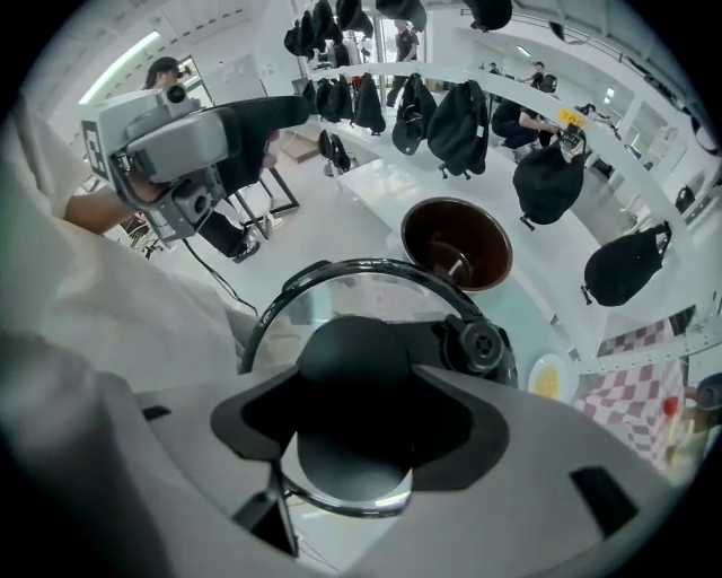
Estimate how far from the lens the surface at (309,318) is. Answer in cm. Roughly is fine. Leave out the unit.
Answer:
15
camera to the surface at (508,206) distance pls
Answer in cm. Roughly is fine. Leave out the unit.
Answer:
48
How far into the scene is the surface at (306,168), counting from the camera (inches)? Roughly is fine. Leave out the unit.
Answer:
72
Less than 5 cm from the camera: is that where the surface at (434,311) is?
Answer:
nope
